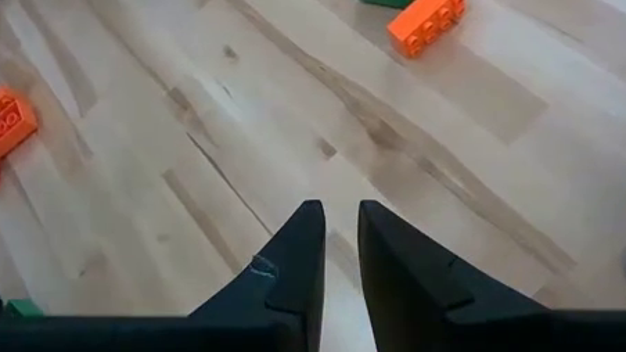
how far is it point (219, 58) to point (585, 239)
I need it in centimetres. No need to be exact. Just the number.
34

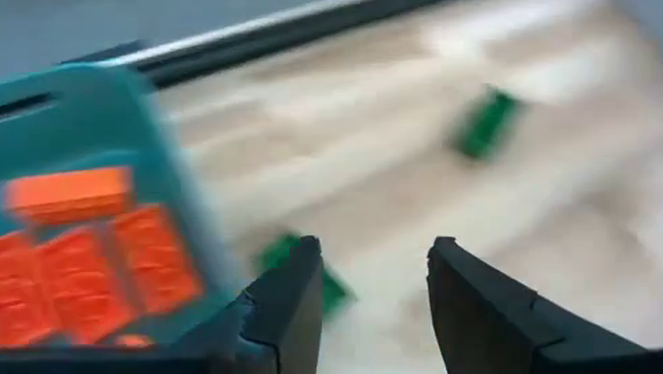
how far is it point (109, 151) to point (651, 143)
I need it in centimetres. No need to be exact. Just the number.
48

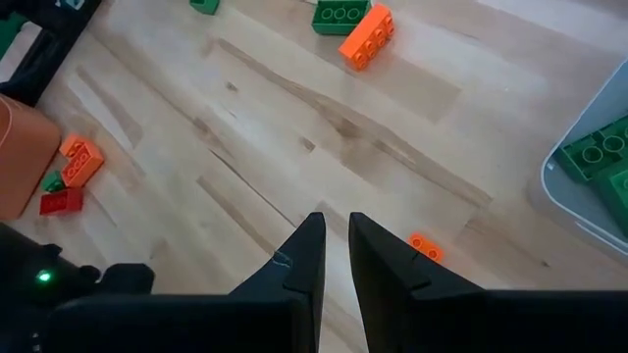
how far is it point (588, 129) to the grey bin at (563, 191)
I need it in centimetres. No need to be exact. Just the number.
5

